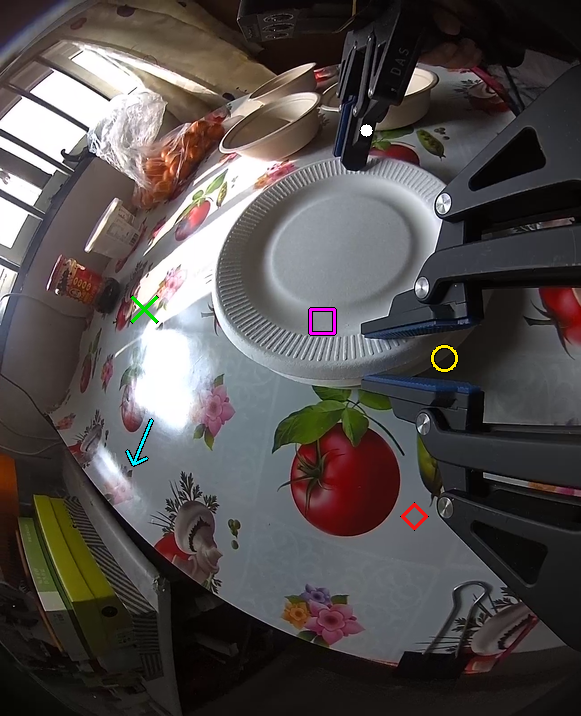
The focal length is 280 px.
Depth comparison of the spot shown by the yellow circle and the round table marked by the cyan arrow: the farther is the round table marked by the cyan arrow.
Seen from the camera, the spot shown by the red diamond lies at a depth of 4.7 inches.
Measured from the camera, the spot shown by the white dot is 5.2 inches away.
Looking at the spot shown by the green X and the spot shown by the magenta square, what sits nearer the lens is the spot shown by the magenta square.
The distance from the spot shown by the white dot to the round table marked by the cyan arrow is 14.7 inches.
